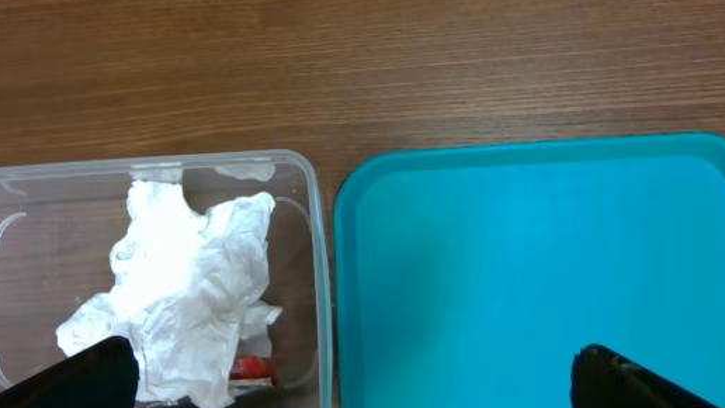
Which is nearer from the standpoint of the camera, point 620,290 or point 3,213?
point 620,290

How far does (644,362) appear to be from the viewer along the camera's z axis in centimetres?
33.1

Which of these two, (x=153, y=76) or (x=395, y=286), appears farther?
(x=153, y=76)

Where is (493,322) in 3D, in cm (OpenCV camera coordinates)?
(9.8, 8.8, 34.1)

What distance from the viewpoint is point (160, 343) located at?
0.312 m

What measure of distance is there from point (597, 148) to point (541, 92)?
0.195 feet

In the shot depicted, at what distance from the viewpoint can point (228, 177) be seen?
1.139 feet

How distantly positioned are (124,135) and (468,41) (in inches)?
11.46

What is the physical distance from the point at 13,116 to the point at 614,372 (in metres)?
0.472

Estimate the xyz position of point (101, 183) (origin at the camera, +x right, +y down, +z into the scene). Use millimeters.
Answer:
(-197, -15, 341)

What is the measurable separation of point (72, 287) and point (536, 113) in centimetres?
39.7

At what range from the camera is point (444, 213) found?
349 mm

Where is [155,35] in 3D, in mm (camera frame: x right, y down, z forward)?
(-175, -142, 380)

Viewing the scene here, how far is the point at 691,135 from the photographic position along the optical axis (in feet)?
1.067

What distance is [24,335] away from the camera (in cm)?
37.0

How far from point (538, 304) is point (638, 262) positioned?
79 millimetres

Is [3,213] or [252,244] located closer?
[252,244]

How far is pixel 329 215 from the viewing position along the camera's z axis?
1.152 feet

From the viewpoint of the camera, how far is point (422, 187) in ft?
1.153

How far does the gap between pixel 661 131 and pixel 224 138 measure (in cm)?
33.7

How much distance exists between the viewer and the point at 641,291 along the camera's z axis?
334 mm
